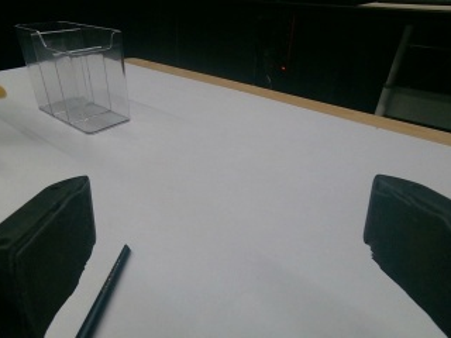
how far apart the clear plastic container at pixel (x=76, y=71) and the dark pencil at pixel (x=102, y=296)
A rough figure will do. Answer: 23 cm
